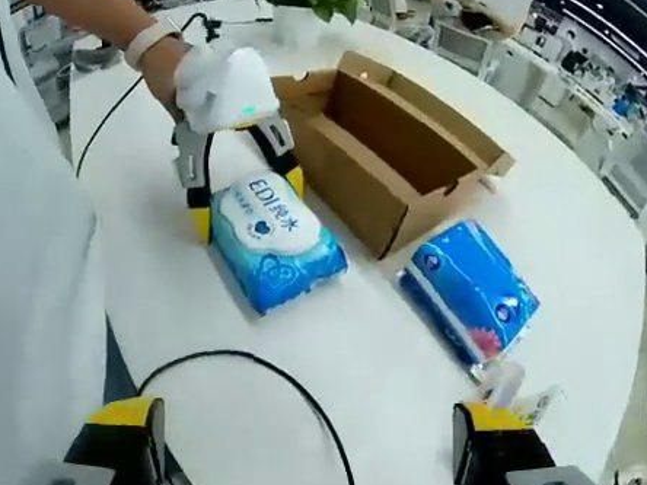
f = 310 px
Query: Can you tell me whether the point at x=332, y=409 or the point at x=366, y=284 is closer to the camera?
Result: The point at x=332, y=409
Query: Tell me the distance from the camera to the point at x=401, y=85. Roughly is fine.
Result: 21 inches
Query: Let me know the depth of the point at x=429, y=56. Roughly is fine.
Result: 36 inches
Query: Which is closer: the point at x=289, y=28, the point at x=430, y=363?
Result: The point at x=430, y=363
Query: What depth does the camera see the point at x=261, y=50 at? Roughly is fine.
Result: 28 inches
